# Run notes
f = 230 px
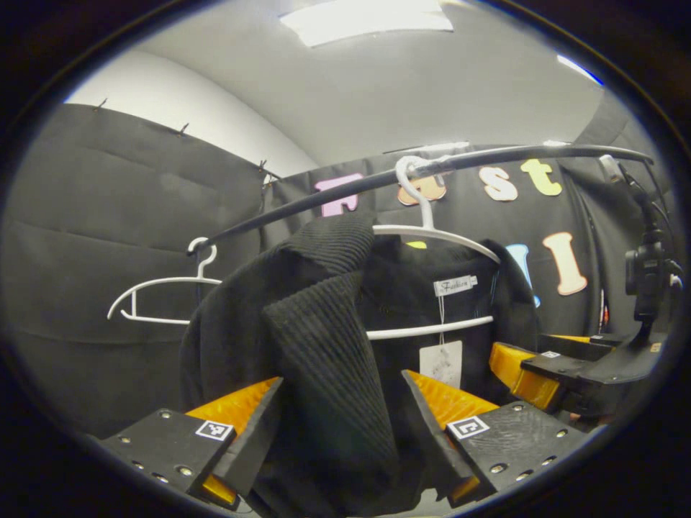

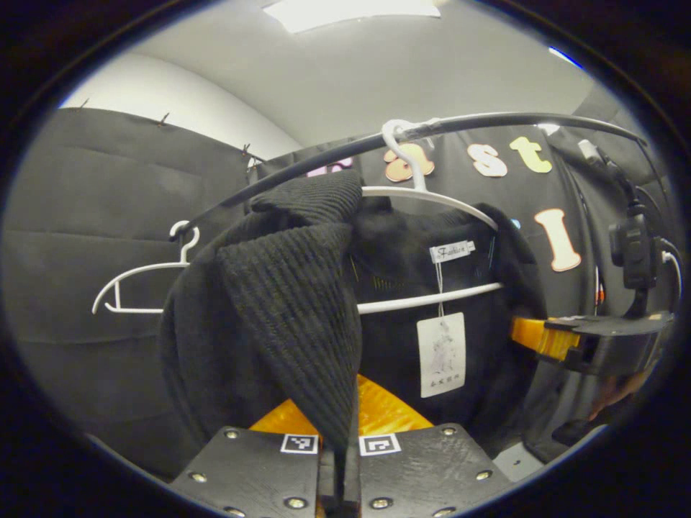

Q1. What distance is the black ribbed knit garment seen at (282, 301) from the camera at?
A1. 7.2 cm

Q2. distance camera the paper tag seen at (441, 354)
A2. 21.4 cm

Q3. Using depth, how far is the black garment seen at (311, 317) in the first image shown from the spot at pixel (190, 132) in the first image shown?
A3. 173.3 cm

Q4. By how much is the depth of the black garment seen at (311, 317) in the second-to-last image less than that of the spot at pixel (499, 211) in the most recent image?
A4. 12.6 cm

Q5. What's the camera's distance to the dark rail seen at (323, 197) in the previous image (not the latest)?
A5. 31.0 cm

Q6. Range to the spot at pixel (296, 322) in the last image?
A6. 7.1 cm

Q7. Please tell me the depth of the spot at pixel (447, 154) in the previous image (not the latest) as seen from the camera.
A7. 114.8 cm

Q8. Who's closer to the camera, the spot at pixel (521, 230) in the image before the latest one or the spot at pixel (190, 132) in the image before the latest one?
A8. the spot at pixel (521, 230) in the image before the latest one

